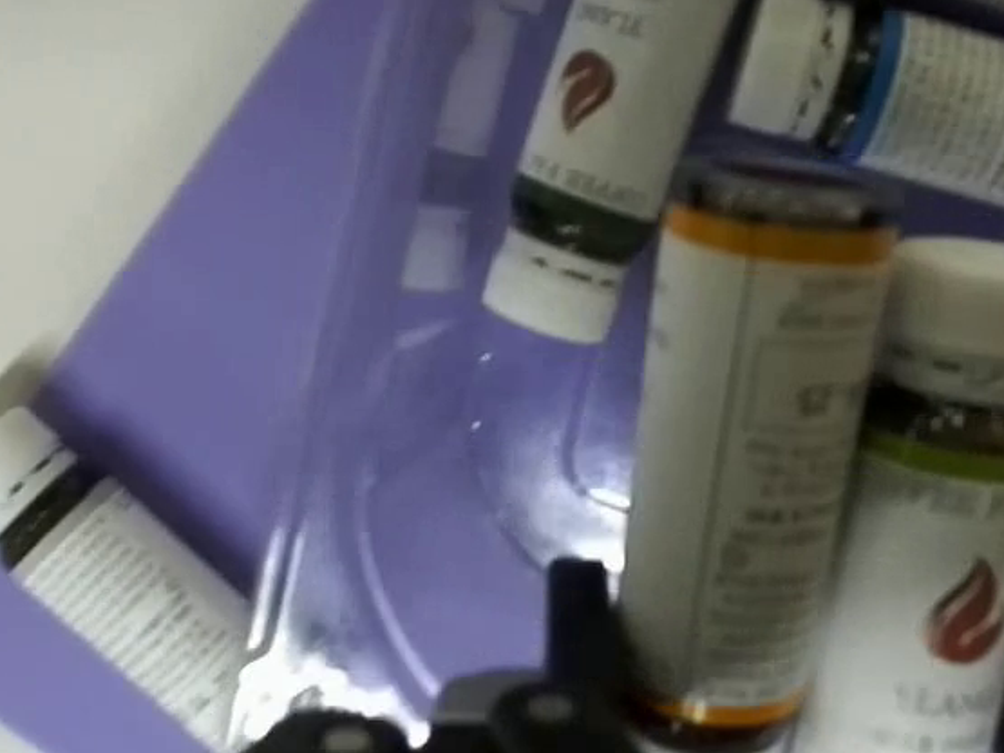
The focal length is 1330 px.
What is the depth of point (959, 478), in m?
0.140
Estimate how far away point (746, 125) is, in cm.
20.5
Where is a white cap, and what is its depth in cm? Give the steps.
Position in the image: (556, 290)
Edges: (490, 271), (616, 310)
Size in the image = √((616 - 490)² + (310 - 271)²) = 132 px
Physical size ≈ 2.1 cm
Distance = focal length · physical size / size in the image = 1330 · 2.1 / 132 = 21.2 cm
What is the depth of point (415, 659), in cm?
25.7
